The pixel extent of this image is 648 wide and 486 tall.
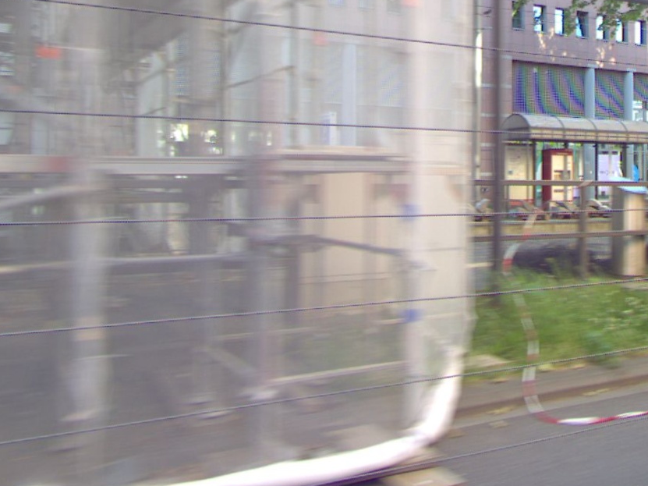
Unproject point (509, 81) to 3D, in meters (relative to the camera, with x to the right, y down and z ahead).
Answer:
(9.02, -7.52, 36.13)

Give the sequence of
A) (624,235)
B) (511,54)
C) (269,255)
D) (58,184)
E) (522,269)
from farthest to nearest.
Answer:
1. (511,54)
2. (624,235)
3. (522,269)
4. (269,255)
5. (58,184)

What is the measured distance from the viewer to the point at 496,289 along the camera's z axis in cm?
627

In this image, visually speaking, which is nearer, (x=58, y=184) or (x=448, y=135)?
(x=58, y=184)

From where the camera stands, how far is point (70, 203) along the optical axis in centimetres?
329

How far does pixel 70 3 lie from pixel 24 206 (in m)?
1.00

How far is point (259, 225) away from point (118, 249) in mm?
598

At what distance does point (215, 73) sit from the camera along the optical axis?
344cm

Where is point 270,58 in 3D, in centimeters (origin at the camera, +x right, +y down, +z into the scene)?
(-24, -80, 344)

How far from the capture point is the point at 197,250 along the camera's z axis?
3.45 m

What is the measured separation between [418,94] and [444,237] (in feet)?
3.37

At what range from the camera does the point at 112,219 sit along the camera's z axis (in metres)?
3.36

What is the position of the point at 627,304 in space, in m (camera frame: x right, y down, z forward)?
(2.69, 0.53, 6.66)

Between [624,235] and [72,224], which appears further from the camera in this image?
[624,235]

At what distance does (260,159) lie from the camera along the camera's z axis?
3415mm

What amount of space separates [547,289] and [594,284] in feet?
1.57

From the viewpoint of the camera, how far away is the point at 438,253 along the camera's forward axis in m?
5.03

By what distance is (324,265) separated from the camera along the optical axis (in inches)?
240

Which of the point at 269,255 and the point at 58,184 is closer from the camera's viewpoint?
the point at 58,184

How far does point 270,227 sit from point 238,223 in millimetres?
200

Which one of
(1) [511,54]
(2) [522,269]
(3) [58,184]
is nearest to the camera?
(3) [58,184]

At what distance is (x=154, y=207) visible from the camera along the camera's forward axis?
3417 mm

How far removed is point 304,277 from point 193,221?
2575 mm
